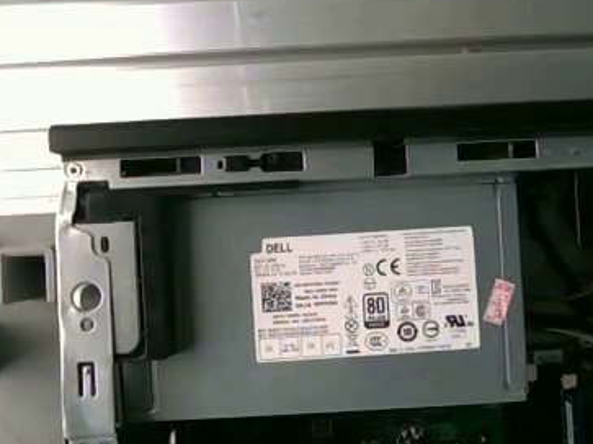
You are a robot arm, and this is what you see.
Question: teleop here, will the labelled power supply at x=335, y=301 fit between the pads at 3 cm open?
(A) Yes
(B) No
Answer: B

